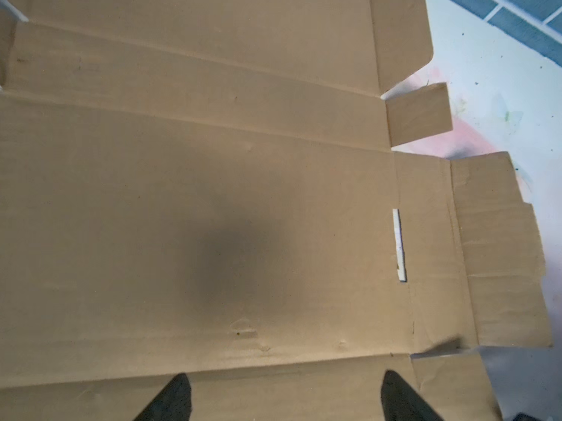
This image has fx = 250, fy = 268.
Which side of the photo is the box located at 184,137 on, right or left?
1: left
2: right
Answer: 1
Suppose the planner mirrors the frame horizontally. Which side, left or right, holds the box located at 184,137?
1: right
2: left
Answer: 1
